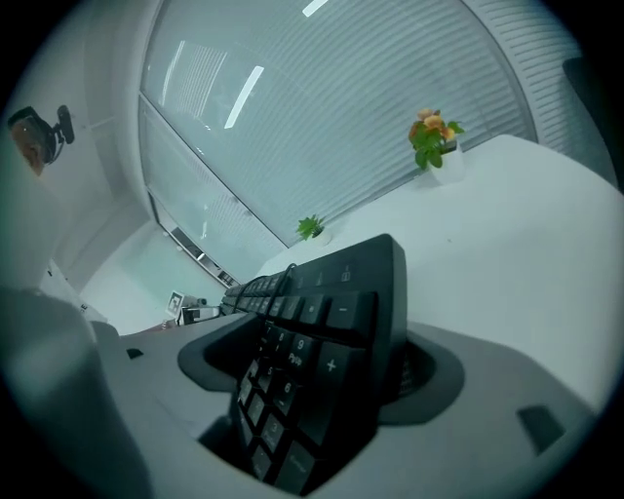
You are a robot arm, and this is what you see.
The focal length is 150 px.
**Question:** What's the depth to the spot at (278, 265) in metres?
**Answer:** approx. 0.70 m

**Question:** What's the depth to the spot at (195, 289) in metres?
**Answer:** approx. 1.82 m

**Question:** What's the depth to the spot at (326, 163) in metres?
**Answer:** approx. 0.45 m

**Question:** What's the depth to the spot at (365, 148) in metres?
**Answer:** approx. 0.38 m

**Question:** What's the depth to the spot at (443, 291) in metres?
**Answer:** approx. 0.14 m

